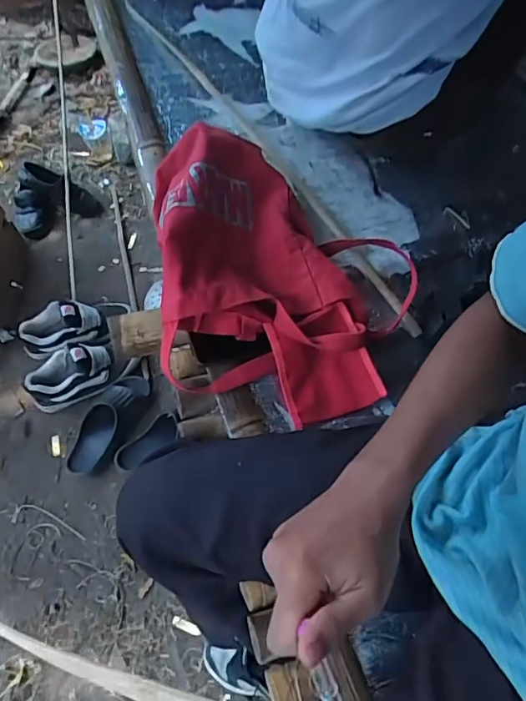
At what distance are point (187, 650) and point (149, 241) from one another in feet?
3.623

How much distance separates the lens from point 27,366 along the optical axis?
1.265 metres

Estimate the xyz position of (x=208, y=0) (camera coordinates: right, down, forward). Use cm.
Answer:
(-11.2, -71.5, 104.6)

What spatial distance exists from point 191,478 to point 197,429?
10.0cm

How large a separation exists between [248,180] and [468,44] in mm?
351

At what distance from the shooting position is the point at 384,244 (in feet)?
2.450

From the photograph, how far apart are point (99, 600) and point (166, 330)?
67.3 centimetres

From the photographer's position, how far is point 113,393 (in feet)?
3.809

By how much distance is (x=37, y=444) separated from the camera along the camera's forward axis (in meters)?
1.162

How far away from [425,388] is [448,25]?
554 millimetres

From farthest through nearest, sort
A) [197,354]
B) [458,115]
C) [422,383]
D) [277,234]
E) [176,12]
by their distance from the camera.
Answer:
[176,12], [458,115], [277,234], [197,354], [422,383]

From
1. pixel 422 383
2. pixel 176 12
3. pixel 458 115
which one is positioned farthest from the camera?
pixel 176 12

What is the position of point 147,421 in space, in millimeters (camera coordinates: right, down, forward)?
(-259, 160, 1149)

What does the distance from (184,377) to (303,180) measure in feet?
1.284

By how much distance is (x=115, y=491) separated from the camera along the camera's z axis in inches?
43.14

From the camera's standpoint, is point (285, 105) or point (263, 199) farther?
point (285, 105)

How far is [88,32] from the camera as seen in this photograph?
177.1 centimetres

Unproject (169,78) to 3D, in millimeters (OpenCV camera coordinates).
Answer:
(-174, -505, 952)

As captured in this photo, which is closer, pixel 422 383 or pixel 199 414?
pixel 422 383

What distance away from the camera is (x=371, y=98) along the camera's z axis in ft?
2.484

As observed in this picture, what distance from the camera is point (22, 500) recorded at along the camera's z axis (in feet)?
3.613

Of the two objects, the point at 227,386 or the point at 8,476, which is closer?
the point at 227,386

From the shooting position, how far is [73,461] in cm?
111.5
